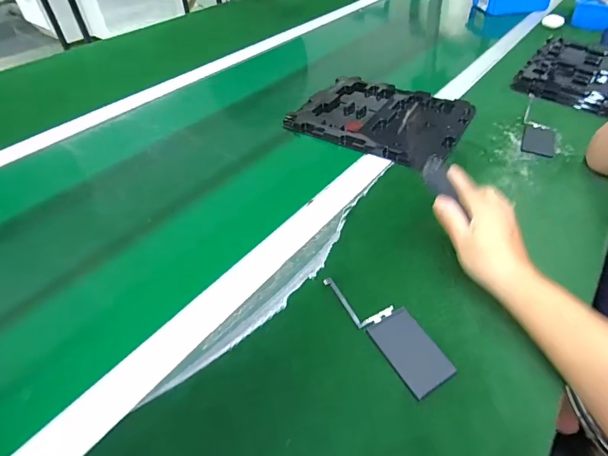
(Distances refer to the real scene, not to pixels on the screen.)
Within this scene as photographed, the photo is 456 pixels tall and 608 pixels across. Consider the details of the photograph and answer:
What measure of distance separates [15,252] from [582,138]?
2.721ft

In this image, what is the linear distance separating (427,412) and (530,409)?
0.292 feet

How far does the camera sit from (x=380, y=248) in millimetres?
471

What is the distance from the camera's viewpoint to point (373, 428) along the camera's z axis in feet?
1.10

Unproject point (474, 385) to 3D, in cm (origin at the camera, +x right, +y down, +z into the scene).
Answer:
(15.4, 14.0, 35.3)

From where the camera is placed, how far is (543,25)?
0.98 meters

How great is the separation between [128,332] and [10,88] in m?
0.77

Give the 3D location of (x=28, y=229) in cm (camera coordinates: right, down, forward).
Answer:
(-33.0, 0.0, 52.2)

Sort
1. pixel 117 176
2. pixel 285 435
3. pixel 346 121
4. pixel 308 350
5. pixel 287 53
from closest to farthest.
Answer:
pixel 285 435 < pixel 308 350 < pixel 117 176 < pixel 346 121 < pixel 287 53

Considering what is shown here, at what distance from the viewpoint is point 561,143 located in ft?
2.00

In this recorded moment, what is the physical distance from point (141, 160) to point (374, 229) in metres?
0.37

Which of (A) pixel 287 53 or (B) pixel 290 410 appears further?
(A) pixel 287 53

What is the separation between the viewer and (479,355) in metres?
0.37

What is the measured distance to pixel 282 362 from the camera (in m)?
0.38

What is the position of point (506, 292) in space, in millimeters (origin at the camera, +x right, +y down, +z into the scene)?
(190, 61, 360)

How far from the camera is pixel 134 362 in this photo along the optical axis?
40.2 cm

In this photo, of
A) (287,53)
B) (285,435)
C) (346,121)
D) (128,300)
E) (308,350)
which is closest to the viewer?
(285,435)

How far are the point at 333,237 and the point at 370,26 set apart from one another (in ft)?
2.69

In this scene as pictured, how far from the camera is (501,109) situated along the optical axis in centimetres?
69.1

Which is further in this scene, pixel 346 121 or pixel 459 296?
pixel 346 121

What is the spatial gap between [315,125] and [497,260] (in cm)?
39.4

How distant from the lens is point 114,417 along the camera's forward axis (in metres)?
0.36

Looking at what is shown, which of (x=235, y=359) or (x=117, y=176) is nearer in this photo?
(x=235, y=359)
